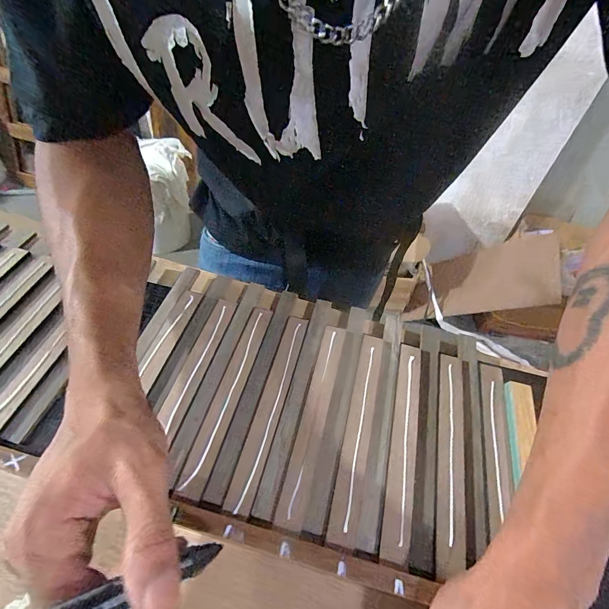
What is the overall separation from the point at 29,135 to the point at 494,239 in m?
2.633

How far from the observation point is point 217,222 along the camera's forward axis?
53.2 cm

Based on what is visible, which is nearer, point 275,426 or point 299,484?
point 299,484

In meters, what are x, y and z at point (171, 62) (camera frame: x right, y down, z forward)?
(-0.078, -0.141, 0.207)

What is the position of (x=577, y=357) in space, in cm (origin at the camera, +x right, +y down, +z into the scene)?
(15.5, 3.0, 19.6)

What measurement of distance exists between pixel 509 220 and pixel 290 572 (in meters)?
1.621

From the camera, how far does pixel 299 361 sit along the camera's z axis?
31.2 centimetres

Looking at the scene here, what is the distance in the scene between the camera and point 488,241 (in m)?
1.532

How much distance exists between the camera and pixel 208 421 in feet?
0.886

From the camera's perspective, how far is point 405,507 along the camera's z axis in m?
0.243

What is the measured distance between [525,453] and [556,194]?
60.18 inches

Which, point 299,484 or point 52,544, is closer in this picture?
point 52,544

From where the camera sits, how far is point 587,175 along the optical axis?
1364 mm

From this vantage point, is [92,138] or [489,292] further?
[489,292]

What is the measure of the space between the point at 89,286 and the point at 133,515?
15.4 centimetres

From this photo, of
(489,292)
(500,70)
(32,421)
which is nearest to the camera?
(500,70)

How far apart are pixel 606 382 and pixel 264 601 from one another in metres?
0.244

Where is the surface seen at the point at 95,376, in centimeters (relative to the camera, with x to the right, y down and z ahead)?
(-12.4, 4.3, 20.4)

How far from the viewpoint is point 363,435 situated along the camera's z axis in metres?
0.272

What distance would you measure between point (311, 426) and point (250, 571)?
0.103 metres

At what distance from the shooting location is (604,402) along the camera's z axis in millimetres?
183

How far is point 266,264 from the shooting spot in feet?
1.793

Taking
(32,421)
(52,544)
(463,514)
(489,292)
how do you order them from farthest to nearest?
(489,292), (32,421), (463,514), (52,544)
